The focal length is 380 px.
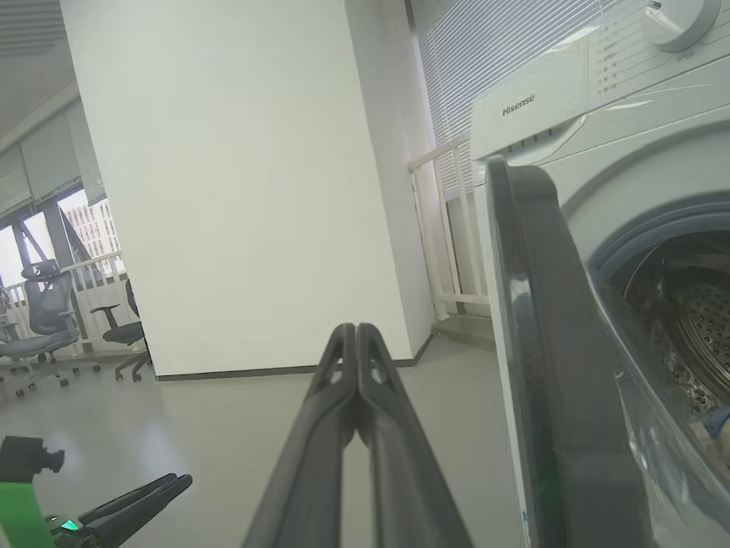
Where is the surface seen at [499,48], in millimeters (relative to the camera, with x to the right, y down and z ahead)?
(588, -996, 1741)

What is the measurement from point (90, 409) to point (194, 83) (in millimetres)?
2224

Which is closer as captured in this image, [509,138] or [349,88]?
[509,138]

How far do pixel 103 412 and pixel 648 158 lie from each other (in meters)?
2.95

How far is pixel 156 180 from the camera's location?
7.550 ft

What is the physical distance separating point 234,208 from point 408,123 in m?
1.15

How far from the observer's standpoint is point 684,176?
36.5cm

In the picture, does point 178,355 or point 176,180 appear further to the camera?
point 178,355

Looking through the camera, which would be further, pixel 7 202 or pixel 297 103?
pixel 7 202

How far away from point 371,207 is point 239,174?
0.79 m

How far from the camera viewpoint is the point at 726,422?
1.373 feet

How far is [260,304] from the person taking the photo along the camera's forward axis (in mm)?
2252

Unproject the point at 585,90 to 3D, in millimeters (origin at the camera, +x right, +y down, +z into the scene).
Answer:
(237, -198, 426)

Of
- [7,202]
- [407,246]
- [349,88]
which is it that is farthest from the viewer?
[7,202]

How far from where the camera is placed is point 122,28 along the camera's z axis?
7.084 ft

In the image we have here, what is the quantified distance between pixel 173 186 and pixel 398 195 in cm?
137.0

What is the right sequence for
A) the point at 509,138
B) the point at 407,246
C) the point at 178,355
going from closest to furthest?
the point at 509,138 → the point at 407,246 → the point at 178,355

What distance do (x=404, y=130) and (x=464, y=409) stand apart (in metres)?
1.66

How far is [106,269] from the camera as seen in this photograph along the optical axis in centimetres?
358.2

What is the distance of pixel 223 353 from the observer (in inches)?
95.17

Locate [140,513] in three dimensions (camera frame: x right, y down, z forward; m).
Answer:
(-0.184, 0.195, 0.276)

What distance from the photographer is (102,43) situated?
7.292ft

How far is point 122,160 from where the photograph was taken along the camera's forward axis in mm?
2355
